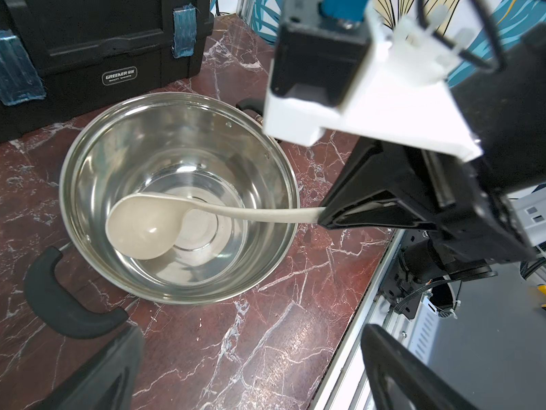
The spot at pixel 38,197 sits 28.3 cm from the camera.
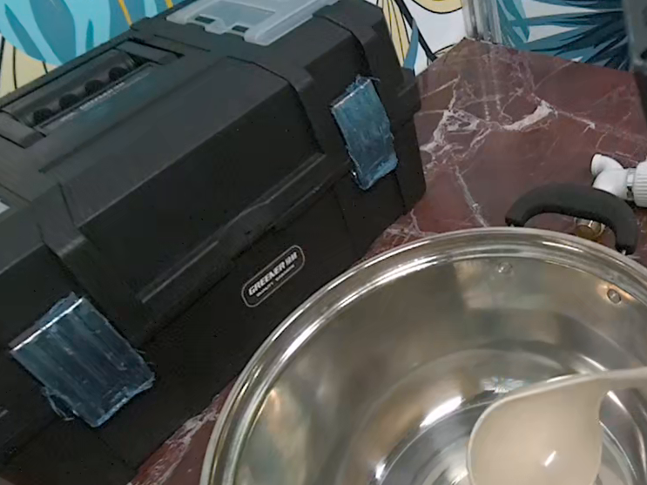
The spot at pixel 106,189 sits 42.0 cm from the camera.
